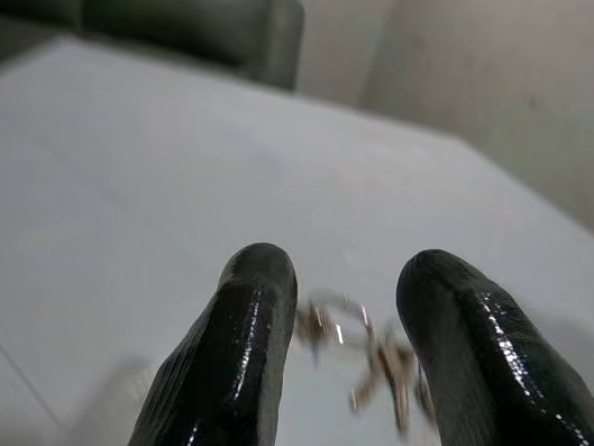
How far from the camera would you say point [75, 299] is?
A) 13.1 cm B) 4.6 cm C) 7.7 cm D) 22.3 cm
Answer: D
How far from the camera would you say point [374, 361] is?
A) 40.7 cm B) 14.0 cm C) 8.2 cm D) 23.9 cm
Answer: D
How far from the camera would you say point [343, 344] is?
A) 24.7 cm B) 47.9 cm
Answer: A
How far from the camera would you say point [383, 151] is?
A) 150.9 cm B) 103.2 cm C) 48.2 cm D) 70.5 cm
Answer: D
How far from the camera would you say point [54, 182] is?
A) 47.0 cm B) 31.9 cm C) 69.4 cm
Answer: B
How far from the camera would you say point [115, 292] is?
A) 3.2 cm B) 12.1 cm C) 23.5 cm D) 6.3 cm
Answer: C
